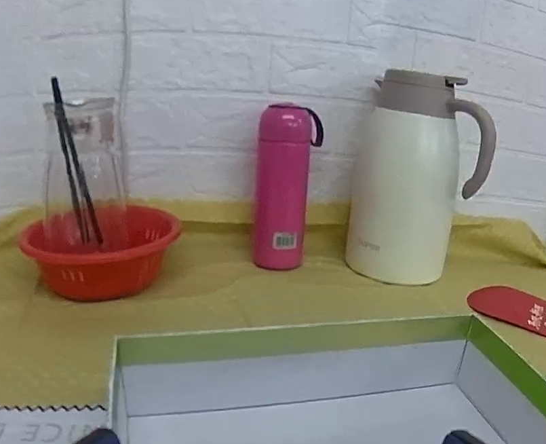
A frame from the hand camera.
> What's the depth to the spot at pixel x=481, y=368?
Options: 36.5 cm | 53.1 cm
36.5 cm
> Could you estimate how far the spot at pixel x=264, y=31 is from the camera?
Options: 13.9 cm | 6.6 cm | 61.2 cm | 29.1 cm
61.2 cm
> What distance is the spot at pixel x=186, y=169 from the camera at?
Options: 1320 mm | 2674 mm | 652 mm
652 mm
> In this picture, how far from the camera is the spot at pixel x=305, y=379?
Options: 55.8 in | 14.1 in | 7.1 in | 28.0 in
14.1 in
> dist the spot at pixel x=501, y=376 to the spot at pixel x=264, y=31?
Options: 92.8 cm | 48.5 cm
48.5 cm
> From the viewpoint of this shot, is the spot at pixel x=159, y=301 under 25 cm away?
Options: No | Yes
No
